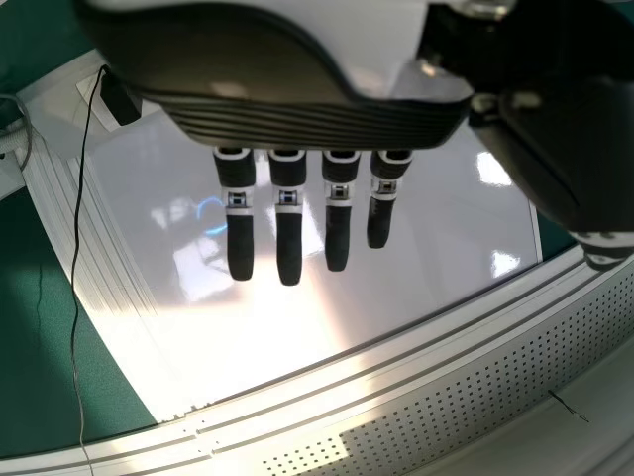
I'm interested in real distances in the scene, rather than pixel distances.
- point 254,353 to point 46,419 dist: 41 cm.
- point 106,372 depth estimate: 50 cm.
- point 254,353 z distance from camera: 53 cm.
- distance point 178,274 to point 211,287: 5 cm.
- point 182,371 camera distance: 52 cm.
- camera-to-point 176,431 distance: 53 cm.
- estimated depth of point 211,287: 49 cm.
- point 46,419 distance from lens: 51 cm.
